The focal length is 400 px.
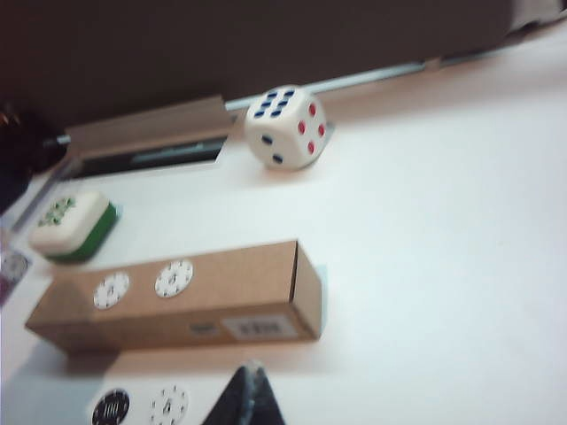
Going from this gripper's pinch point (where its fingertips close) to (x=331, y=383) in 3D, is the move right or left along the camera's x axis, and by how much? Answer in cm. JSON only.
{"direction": "right", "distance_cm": 4.3}

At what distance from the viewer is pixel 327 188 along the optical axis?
1.595ft

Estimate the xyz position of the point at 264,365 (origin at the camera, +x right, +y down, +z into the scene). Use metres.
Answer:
(-0.021, 0.136, 0.357)

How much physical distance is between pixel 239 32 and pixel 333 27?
136mm

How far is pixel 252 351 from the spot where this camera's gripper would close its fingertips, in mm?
290

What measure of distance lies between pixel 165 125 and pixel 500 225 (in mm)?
565

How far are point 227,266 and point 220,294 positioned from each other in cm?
2.8

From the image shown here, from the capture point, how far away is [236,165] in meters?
0.594

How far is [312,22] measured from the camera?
0.550 metres

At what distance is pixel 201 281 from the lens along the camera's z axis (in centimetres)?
36.0

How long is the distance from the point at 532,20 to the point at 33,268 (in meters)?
0.786

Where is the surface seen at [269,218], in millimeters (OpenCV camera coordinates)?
(-23, 9, 487)

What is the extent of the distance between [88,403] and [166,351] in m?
0.090

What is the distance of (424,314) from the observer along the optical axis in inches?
13.20

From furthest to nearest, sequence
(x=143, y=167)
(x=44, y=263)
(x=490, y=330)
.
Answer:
(x=143, y=167) → (x=44, y=263) → (x=490, y=330)

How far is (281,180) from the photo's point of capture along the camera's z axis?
530 mm

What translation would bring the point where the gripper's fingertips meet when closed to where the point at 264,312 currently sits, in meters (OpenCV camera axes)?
(-0.011, 0.045, 0.232)

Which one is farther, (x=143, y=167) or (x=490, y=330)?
(x=143, y=167)

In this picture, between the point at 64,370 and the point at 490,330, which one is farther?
the point at 64,370

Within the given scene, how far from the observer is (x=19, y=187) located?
801mm

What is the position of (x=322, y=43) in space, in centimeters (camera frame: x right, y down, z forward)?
(4.7, -23.7, 57.1)

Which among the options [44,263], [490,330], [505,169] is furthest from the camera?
[44,263]

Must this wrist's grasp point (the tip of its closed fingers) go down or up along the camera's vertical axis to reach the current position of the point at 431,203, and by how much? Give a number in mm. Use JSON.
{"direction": "up", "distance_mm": 45}

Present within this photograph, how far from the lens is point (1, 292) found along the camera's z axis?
1.854ft

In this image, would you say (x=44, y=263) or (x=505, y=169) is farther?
(x=44, y=263)

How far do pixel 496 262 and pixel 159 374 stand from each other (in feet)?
1.065

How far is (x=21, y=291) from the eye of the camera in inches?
22.39
